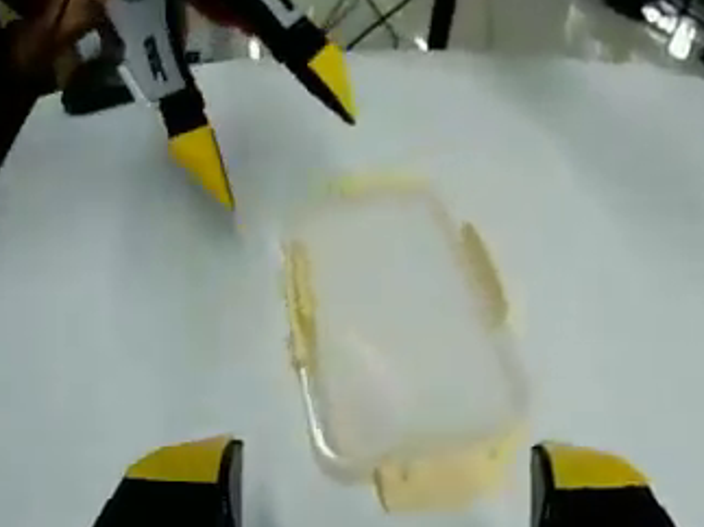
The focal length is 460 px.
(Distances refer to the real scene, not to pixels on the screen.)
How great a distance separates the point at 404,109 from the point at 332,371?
0.814 feet

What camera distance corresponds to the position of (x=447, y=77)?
427mm

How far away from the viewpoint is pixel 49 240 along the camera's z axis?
260mm

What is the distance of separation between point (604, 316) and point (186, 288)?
24.4cm

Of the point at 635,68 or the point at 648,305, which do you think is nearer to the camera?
the point at 648,305

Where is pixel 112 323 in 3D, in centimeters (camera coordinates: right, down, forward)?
(-13.1, 3.3, 22.7)

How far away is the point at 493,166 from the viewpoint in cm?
33.5

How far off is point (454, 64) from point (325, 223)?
279 mm

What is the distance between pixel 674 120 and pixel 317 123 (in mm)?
425

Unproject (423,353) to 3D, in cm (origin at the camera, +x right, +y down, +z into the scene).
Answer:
(3.6, 4.6, 22.8)

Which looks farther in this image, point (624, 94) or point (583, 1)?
point (583, 1)

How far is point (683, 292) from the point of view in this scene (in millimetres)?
261

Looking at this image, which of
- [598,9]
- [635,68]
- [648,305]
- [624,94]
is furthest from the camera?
[598,9]

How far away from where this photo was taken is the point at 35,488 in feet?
0.534

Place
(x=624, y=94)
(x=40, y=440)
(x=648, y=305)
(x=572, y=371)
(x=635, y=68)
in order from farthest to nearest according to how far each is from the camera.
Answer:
(x=635, y=68) → (x=624, y=94) → (x=648, y=305) → (x=572, y=371) → (x=40, y=440)

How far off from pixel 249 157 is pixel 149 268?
11.5 cm

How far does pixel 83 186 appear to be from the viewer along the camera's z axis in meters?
0.296

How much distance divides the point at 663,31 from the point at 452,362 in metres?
4.777

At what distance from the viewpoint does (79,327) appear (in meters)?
0.223

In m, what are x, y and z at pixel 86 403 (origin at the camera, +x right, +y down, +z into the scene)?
(-0.133, 0.071, 0.196)

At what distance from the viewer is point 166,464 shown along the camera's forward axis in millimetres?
92

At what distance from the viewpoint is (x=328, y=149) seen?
0.334 metres

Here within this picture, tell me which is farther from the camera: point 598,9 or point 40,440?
point 598,9
